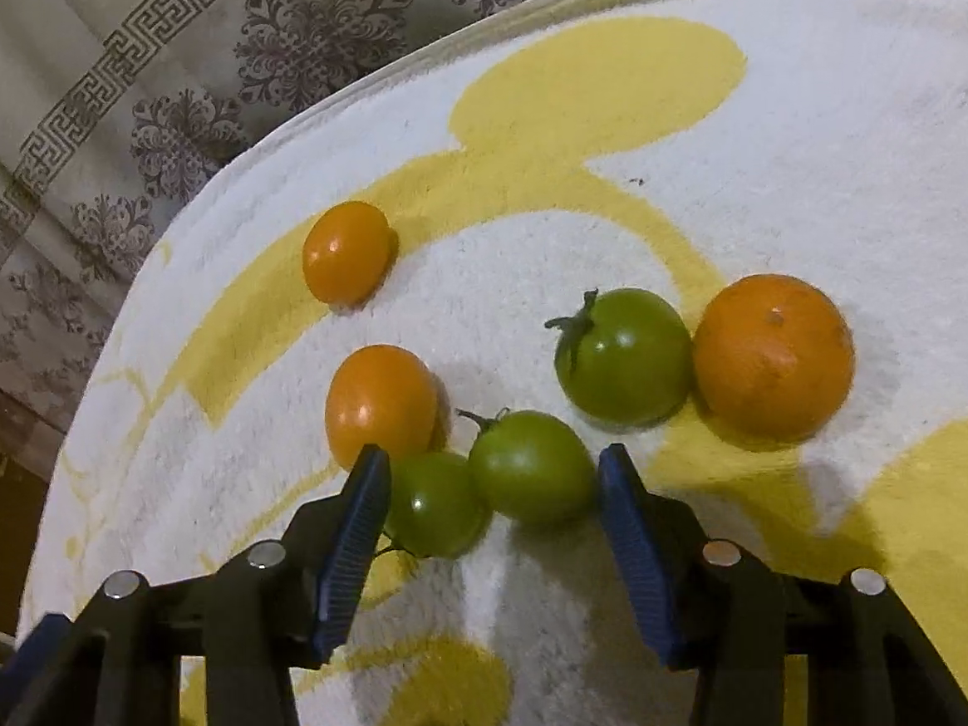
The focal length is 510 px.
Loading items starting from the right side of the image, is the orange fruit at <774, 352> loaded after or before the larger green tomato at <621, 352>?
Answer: Before.
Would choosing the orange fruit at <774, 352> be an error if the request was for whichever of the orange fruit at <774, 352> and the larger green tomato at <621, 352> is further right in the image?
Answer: No.
